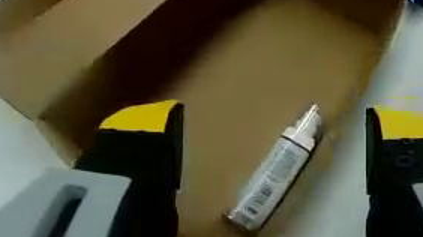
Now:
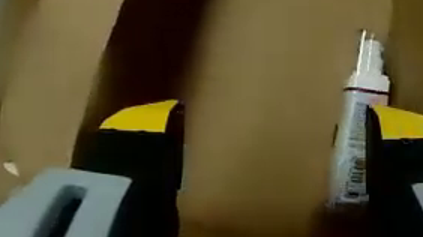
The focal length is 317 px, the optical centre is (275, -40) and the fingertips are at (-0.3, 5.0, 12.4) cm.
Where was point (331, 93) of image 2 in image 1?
[270, 139]
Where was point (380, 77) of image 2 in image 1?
[310, 139]
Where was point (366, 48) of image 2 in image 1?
[310, 117]
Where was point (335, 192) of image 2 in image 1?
[238, 206]
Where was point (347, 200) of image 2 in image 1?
[245, 214]
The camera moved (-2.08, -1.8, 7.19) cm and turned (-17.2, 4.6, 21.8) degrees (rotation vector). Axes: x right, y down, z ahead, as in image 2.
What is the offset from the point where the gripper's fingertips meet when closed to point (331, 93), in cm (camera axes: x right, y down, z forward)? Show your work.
Same point in image 1: (270, 139)
Lens distortion: too large to triangulate
Depth ≈ 19.6 cm
Right of the camera ≈ 3.7 cm
Down from the camera ≈ 8.8 cm
From the fingertips = (right, down, depth) - fingertips = (3.7, 8.8, 19.6) - (-0.3, 5.0, 12.4) = (4.0, 3.8, 7.2) cm
Would closing now pinch that exact spot? no
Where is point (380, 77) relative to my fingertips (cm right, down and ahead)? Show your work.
Same point in image 1: (310, 139)
Lens distortion: too large to triangulate
Depth ≈ 17.6 cm
Right of the camera ≈ 6.4 cm
Down from the camera ≈ 7.1 cm
From the fingertips = (right, down, depth) - fingertips = (6.4, 7.1, 17.6) - (-0.3, 5.0, 12.4) = (6.7, 2.1, 5.2) cm
Would closing now pinch that exact spot? no
